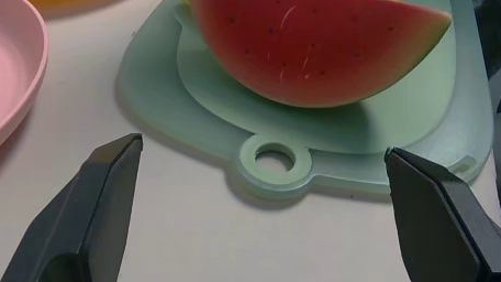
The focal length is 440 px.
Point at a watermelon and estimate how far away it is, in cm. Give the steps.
Location: (307, 44)
Endpoints: (196, 20), (412, 68)
Size in the image = √((412 - 196)² + (68 - 20)²) = 221 px
Physical size ≈ 11.6 cm
Depth = focal length · physical size / size in the image = 440 · 11.6 / 221 = 23.1 cm
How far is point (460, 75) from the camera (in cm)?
26.4
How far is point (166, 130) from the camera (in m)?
0.232
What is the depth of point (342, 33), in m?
0.206
